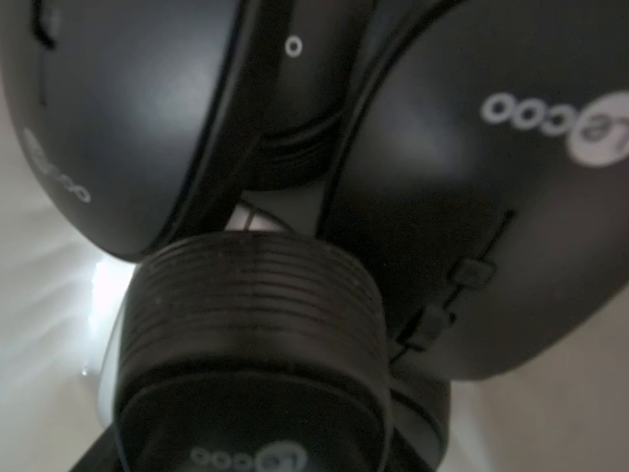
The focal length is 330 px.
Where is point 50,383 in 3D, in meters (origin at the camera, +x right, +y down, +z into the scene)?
(-0.094, 0.050, 0.101)

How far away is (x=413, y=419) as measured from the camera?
0.103m

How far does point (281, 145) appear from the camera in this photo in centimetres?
8.0

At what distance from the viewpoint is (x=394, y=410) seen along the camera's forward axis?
0.102 meters

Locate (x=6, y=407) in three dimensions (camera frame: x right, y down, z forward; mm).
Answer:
(-92, 49, 83)

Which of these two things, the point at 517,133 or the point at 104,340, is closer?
the point at 517,133

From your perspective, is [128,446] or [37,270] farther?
[37,270]

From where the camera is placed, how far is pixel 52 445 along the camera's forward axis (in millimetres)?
107

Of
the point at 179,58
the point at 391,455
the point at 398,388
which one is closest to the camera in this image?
the point at 179,58

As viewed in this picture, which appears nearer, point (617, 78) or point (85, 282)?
point (617, 78)

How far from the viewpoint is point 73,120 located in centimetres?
5.0

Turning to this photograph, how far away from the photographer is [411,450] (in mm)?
77

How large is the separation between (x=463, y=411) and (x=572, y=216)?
0.078 m

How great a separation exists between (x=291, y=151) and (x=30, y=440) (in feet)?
0.411

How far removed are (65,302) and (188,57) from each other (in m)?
0.097

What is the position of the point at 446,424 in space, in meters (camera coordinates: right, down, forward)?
(0.038, 0.052, 0.107)

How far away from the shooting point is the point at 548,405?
0.334 ft

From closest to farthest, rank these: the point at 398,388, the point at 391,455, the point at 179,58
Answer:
1. the point at 179,58
2. the point at 391,455
3. the point at 398,388

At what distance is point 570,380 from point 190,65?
0.114m

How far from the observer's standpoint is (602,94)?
5.6 cm

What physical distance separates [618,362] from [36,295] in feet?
0.501

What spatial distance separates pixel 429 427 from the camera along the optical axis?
10.5 centimetres
